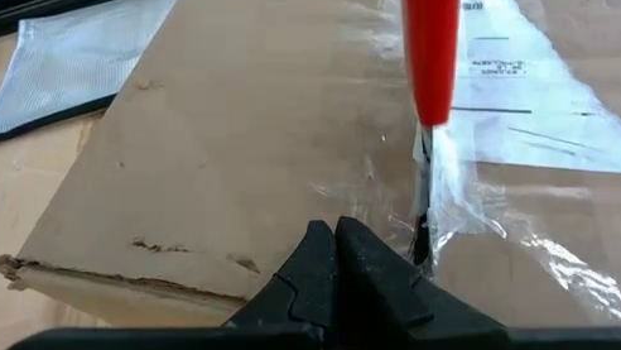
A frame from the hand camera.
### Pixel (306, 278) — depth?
7.3 cm

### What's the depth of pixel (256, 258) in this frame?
11.1 cm

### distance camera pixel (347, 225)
10.1 cm

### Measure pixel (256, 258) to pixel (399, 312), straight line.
5.5 cm

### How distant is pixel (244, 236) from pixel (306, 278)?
4.4 cm

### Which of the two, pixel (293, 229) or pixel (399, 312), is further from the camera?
pixel (293, 229)

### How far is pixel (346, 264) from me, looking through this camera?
8.8 cm

